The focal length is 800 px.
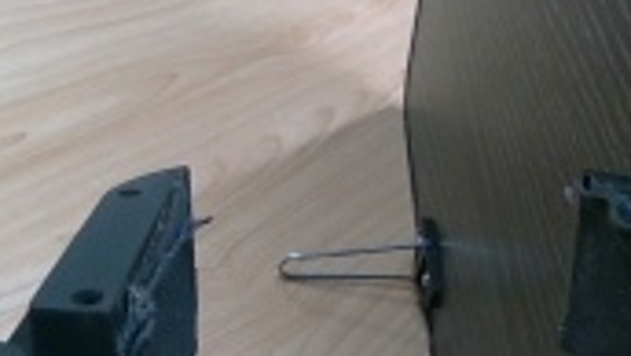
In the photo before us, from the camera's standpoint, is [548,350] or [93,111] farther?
[93,111]

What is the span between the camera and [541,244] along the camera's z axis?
0.23 m

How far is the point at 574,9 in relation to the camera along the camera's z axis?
0.727 feet

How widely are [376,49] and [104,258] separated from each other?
0.46 meters

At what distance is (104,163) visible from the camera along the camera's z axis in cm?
36.9

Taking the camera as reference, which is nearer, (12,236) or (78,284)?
(78,284)

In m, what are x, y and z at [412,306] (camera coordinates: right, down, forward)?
(0.046, 0.062, 0.379)

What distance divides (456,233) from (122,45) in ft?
0.70

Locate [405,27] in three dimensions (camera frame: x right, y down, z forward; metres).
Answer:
(0.062, -0.105, 0.564)

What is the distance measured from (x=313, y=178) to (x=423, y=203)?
0.192 ft

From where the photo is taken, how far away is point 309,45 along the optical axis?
50.4 centimetres

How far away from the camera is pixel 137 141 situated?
388 millimetres

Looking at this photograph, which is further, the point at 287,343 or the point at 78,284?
the point at 287,343

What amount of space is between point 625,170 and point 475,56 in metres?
0.15

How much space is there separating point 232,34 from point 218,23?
12mm

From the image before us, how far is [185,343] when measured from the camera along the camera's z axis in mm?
97

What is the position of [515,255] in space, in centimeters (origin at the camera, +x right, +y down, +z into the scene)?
(6.3, 2.5, 25.3)

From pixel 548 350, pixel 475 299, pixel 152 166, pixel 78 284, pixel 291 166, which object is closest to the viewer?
pixel 78 284

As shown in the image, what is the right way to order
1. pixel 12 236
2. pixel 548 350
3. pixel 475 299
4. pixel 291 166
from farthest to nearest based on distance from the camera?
pixel 291 166, pixel 12 236, pixel 475 299, pixel 548 350

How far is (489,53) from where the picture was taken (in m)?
0.30

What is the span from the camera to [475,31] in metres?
0.33

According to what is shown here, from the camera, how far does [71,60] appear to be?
0.41m

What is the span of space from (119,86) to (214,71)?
6.0cm
